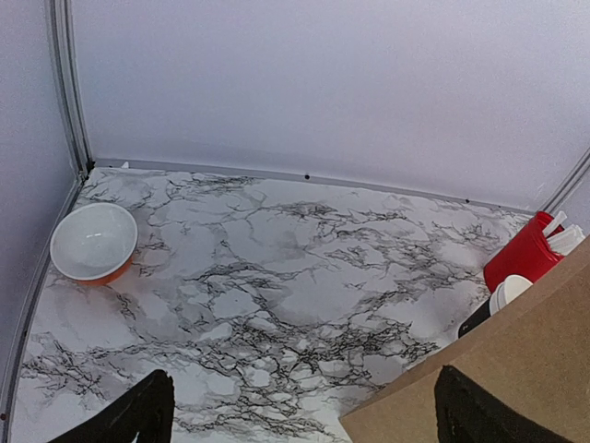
### Tell me the distance between the camera and pixel (200, 310).
approximately 356 mm

### Is pixel (546, 322) at less than 250 mm from the camera? Write 1 for yes and 0 for no.
1

### Which sits closer to the camera, pixel (533, 192) or pixel (156, 427), in this frame?
pixel (156, 427)

### For this image, determine the depth of pixel (164, 197).
approximately 458 mm

### How far away from the viewer does pixel (74, 204) sit?
approximately 444 mm

